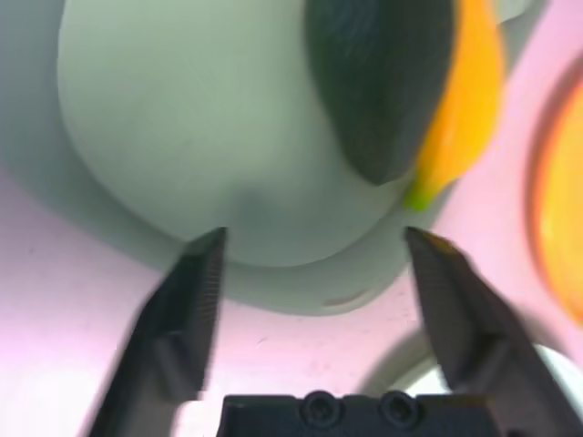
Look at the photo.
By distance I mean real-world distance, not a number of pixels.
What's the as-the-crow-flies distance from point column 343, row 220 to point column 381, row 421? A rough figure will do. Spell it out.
thirteen centimetres
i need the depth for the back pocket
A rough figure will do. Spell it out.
not visible
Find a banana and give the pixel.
column 460, row 109
